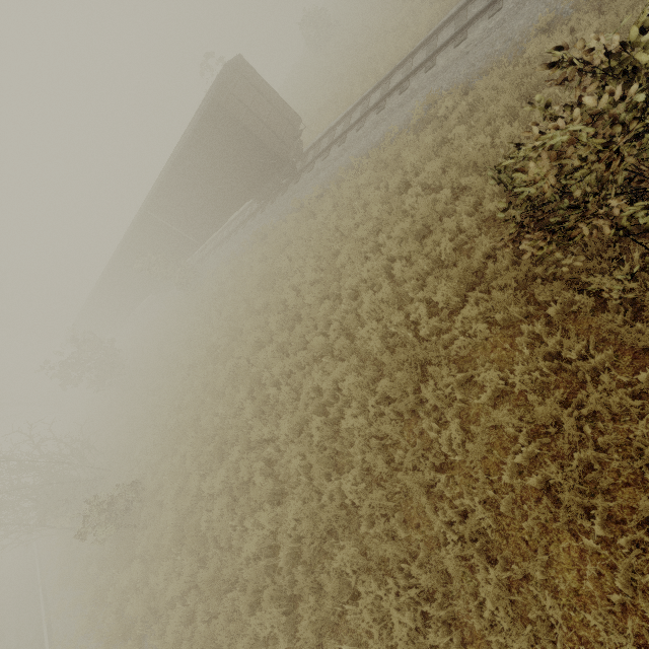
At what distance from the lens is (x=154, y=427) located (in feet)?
54.7

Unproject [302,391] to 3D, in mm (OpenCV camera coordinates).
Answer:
(-577, 1786, 8594)

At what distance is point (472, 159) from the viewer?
7.60 m

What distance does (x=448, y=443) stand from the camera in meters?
5.31

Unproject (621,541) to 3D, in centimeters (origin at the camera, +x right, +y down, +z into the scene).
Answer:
(322, 235, 352)

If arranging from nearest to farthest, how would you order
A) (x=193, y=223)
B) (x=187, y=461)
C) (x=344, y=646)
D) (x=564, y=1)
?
(x=344, y=646) < (x=564, y=1) < (x=187, y=461) < (x=193, y=223)

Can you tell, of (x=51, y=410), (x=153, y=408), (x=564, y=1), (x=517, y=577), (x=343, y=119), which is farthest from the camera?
(x=51, y=410)

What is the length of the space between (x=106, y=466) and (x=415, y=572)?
1984cm

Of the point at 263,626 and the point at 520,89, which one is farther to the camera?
the point at 520,89

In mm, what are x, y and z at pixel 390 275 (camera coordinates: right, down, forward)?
(1773, -1313, 8664)

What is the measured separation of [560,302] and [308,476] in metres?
5.63

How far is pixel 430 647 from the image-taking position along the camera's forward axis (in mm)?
4473

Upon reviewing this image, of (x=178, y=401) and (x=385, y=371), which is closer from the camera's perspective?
(x=385, y=371)

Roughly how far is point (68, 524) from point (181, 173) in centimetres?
1868

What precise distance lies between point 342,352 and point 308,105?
2156cm

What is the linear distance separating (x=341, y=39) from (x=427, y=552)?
3245 cm

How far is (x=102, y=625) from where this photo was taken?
10.8m

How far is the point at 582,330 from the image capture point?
15.9 ft

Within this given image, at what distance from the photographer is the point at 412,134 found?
10.4 m

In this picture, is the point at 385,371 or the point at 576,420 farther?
the point at 385,371

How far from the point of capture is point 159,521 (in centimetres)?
1090

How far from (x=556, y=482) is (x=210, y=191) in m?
17.9

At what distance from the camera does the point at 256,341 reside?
1270cm
